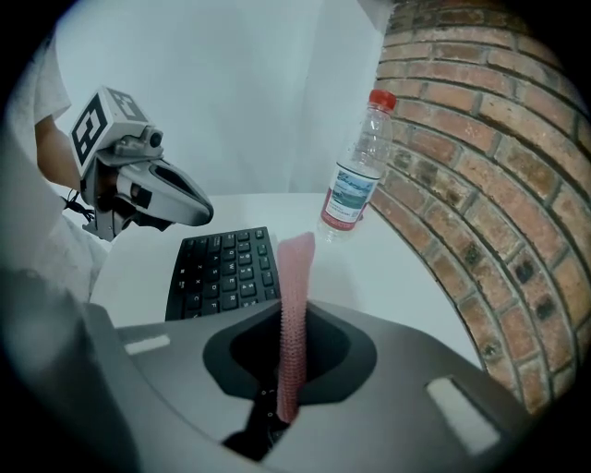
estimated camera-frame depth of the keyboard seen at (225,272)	14.2 centimetres
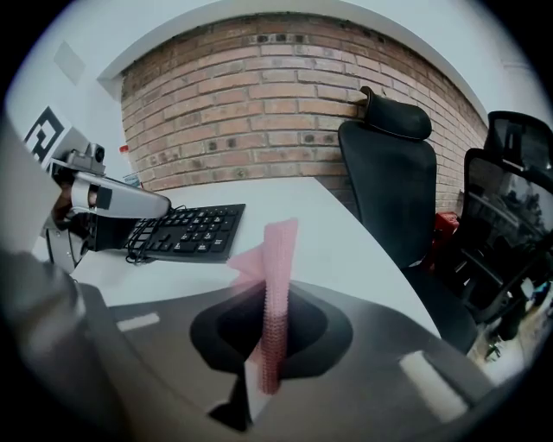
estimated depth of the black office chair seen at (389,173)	32.0 centimetres
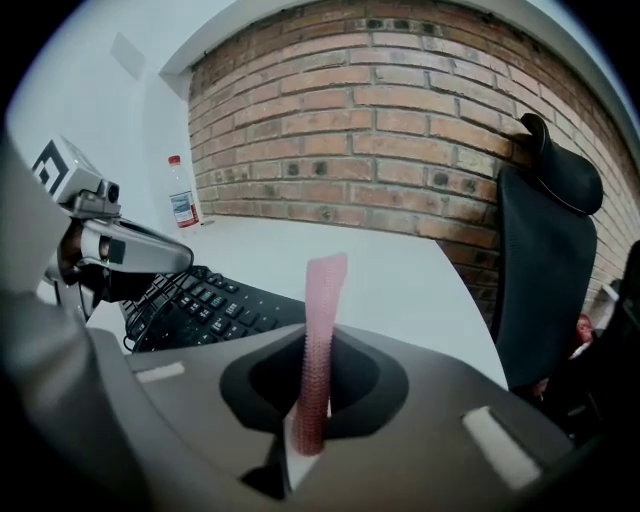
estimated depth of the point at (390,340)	7.1 centimetres
